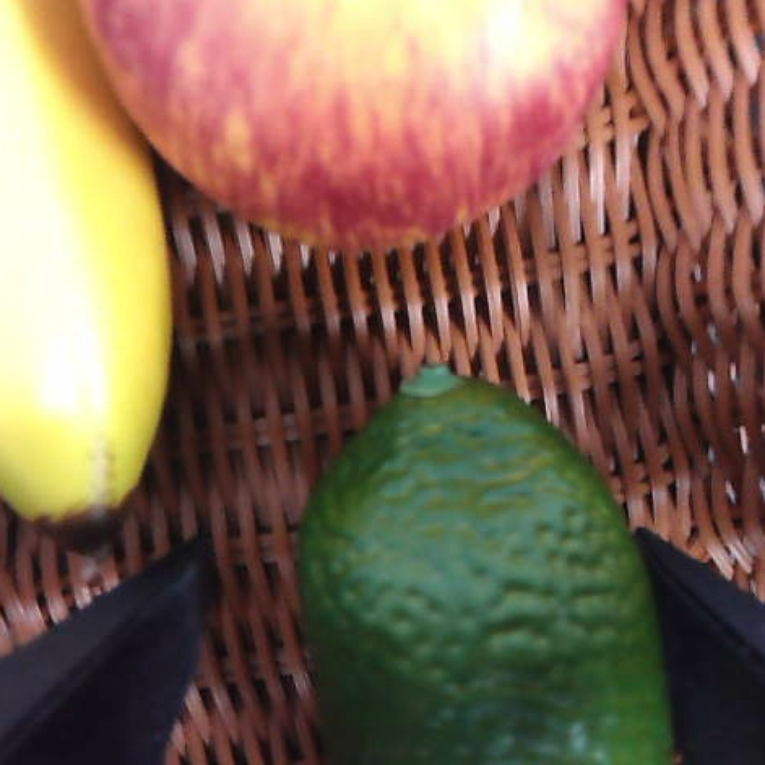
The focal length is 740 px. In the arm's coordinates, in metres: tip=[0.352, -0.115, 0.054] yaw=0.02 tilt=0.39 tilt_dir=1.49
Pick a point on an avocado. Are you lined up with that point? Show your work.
Avocado: at (476, 588)
Going straight down, the gripper lands at: (429, 553)
Gap right in the image ≈ 0.004 m
Gap up in the image ≈ 0.002 m
Image right, in the arm's axes = (cos(yaw), sin(yaw)) = (cos(0.02), sin(0.02)) = (1.000, 0.020)
Image up, in the arm's axes = (-sin(yaw), cos(yaw)) = (-0.020, 1.000)
Move = gap right · image right + gap up · image up = 0.004 · (1.000, 0.020) + 0.002 · (-0.020, 1.000) = (0.004, 0.002) m
Goal = tip + move = (0.352, -0.115) + (0.004, 0.002) = (0.356, -0.113) m
Length of the move = √(0.004² + 0.002²) = 0.004 m
Lined up (within 0.02 m)? 0.004 < 0.02, so yes
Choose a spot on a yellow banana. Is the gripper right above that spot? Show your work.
Yellow banana: at (23, 278)
Going straight down, the gripper lands at: (429, 553)
Gap right in the image ≈ -0.055 m
Gap up in the image ≈ 0.042 m
Image right, in the arm's axes = (cos(yaw), sin(yaw)) = (cos(0.02), sin(0.02)) = (1.000, 0.020)
Image up, in the arm's axes = (-sin(yaw), cos(yaw)) = (-0.020, 1.000)
Move = gap right · image right + gap up · image up = -0.055 · (1.000, 0.020) + 0.042 · (-0.020, 1.000) = (-0.056, 0.041) m
Goal = tip + move = (0.352, -0.115) + (-0.056, 0.041) = (0.296, -0.074) m
Length of the move = √((-0.056)² + 0.041²) = 0.069 m
Lined up (within 0.02 m)? 0.069 ≥ 0.02, so no
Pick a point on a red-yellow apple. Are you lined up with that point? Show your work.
Red-yellow apple: at (364, 99)
Going straight down, the gripper lands at: (429, 553)
Gap right in the image ≈ -0.009 m
Gap up in the image ≈ 0.059 m
Image right, in the arm's axes = (cos(yaw), sin(yaw)) = (cos(0.02), sin(0.02)) = (1.000, 0.020)
Image up, in the arm's axes = (-sin(yaw), cos(yaw)) = (-0.020, 1.000)
Move = gap right · image right + gap up · image up = -0.009 · (1.000, 0.020) + 0.059 · (-0.020, 1.000) = (-0.010, 0.059) m
Goal = tip + move = (0.352, -0.115) + (-0.010, 0.059) = (0.342, -0.056) m
Length of the move = √((-0.010)² + 0.059²) = 0.060 m
Lined up (within 0.02 m)? 0.060 ≥ 0.02, so no
